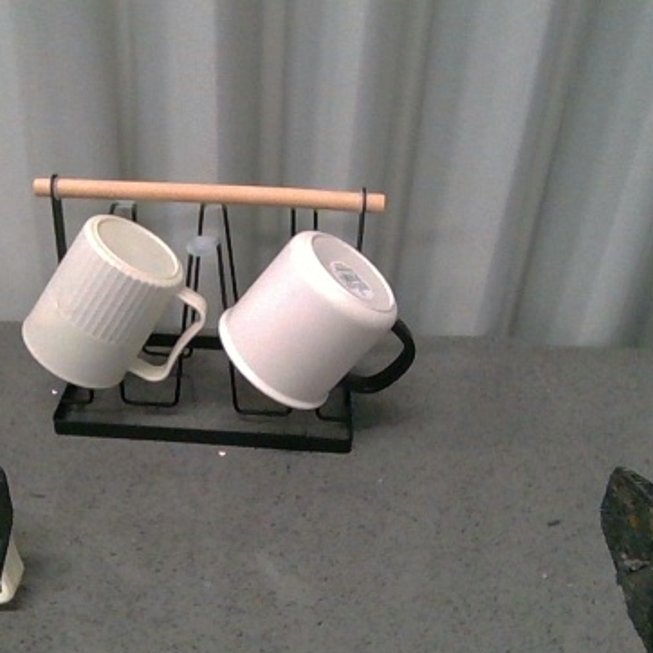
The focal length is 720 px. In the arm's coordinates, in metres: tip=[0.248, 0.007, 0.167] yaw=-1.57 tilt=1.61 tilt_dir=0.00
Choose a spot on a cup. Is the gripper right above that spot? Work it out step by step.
Cup: at (110, 289)
Where the gripper would land: below the image
Offset right in the image ≈ -0.090 m
Offset up in the image ≈ 0.340 m
Image right, in the arm's axes = (cos(yaw), sin(yaw)) = (cos(-1.57), sin(-1.57)) = (0.001, -1.000)
Image up, in the arm's axes = (-sin(yaw), cos(yaw)) = (1.000, 0.001)
Move = offset right × image right + offset up × image up = -0.090 × (0.001, -1.000) + 0.340 × (1.000, 0.001) = (0.340, 0.090) m
Target = tip + move = (0.248, 0.007) + (0.340, 0.090) = (0.588, 0.097) m
Distance to move = √(0.340² + 0.090²) = 0.352 m
Lined up (within 0.02 m)? 0.352 ≥ 0.02, so no
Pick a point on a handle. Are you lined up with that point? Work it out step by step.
Handle: at (150, 370)
Where the gripper would land: below the image
Offset right in the image ≈ -0.073 m
Offset up in the image ≈ 0.371 m
Image right, in the arm's axes = (cos(yaw), sin(yaw)) = (cos(-1.57), sin(-1.57)) = (0.001, -1.000)
Image up, in the arm's axes = (-sin(yaw), cos(yaw)) = (1.000, 0.001)
Move = offset right × image right + offset up × image up = -0.073 × (0.001, -1.000) + 0.371 × (1.000, 0.001) = (0.371, 0.073) m
Target = tip + move = (0.248, 0.007) + (0.371, 0.073) = (0.619, 0.080) m
Distance to move = √(0.371² + 0.073²) = 0.378 m
Lined up (within 0.02 m)? 0.378 ≥ 0.02, so no
